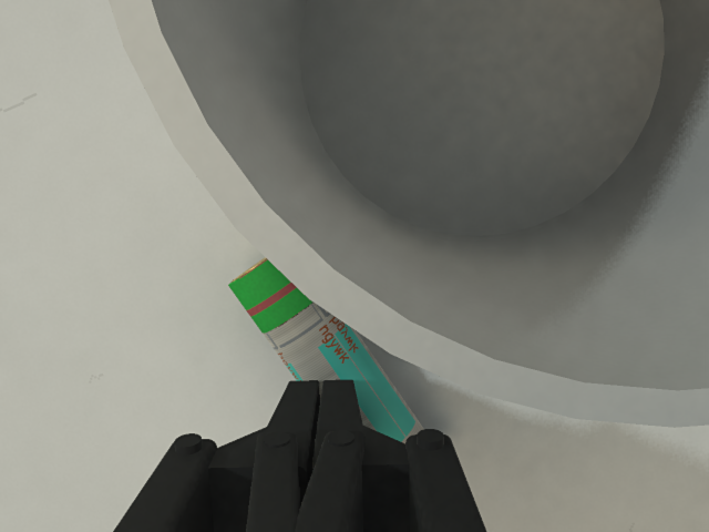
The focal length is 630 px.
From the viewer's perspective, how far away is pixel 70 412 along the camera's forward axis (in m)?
0.164

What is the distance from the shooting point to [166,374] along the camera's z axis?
0.161 m

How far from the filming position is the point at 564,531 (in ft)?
0.537

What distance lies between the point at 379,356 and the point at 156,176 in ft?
0.232

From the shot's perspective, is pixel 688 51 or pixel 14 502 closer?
pixel 688 51

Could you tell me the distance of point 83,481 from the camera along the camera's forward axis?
167 mm

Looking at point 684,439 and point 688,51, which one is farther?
point 684,439

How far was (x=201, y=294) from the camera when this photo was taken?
157 millimetres

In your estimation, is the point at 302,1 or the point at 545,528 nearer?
the point at 302,1

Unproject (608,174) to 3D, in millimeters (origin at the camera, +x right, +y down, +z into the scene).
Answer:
(59, -21, 144)

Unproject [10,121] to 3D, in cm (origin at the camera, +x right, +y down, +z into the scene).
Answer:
(-8.3, -3.5, 15.2)

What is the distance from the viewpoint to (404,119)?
0.144m

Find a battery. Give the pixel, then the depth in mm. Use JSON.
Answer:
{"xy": [321, 347], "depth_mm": 139}

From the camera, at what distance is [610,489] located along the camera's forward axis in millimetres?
161

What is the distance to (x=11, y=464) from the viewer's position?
0.167 metres

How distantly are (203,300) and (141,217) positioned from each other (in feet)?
0.084

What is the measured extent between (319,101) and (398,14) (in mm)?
26

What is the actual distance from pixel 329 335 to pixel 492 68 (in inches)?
2.78
